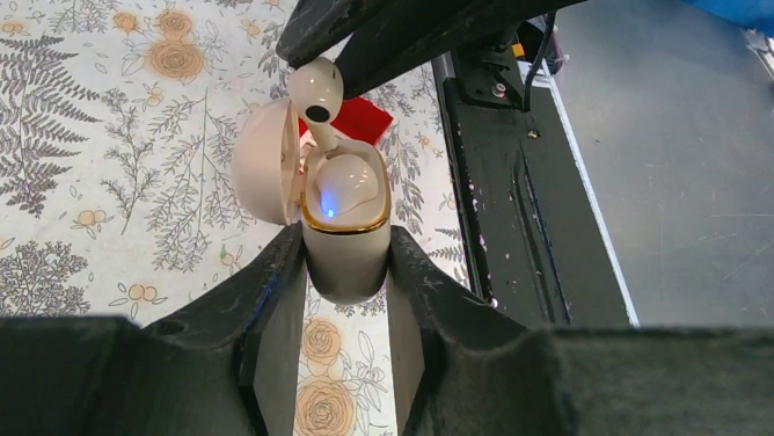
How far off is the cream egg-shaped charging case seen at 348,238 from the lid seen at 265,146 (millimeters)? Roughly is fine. Straight-line distance, the lid seen at 265,146 to the cream egg-shaped charging case seen at 348,238: 29 mm.
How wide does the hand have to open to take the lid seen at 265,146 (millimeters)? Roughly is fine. A gripper closing on the lid seen at 265,146 needs an opening of about 16 mm.
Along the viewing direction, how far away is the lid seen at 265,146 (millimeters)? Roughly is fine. The lid seen at 265,146 appears at a camera distance of 117 mm.
